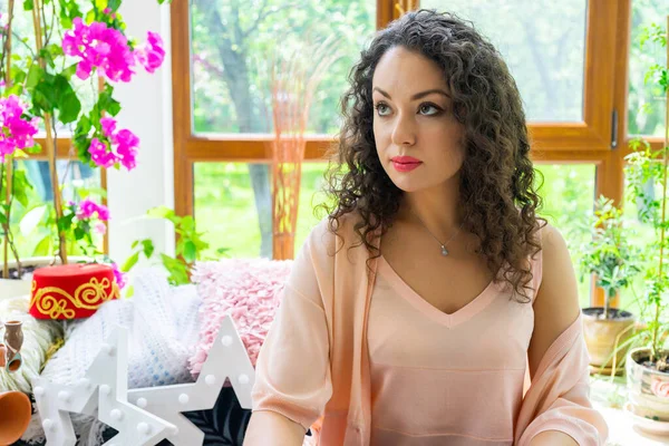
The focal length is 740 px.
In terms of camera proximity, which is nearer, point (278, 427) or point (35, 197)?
point (278, 427)

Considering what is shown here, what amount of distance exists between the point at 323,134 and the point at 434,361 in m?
1.79

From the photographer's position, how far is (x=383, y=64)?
48.5 inches

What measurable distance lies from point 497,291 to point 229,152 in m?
1.80

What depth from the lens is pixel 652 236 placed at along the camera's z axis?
9.82ft

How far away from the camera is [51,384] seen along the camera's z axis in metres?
1.37

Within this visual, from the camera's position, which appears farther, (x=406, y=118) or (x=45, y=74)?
(x=45, y=74)

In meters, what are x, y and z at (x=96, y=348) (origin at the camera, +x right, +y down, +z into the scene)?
(-0.50, 0.26, 1.55)

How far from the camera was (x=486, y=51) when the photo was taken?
4.01 ft

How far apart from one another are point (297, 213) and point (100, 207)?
34.1 inches

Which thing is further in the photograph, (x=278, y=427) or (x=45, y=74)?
(x=45, y=74)

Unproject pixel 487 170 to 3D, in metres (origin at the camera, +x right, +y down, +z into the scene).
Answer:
(0.26, -0.09, 1.24)

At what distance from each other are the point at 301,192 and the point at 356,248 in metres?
1.66

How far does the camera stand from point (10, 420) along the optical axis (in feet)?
4.03

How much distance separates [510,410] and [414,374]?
18cm

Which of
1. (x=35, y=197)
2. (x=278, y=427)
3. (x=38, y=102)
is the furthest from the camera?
(x=35, y=197)

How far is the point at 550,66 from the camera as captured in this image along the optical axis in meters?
2.94

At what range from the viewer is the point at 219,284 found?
1.75 meters

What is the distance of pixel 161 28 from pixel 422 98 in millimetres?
1762

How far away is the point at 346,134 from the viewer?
1387 millimetres

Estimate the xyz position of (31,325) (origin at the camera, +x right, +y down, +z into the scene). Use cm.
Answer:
(-70, 23, 170)

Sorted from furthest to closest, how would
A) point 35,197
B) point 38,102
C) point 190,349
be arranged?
point 35,197 > point 38,102 > point 190,349

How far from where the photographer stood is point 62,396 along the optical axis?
1.34 metres
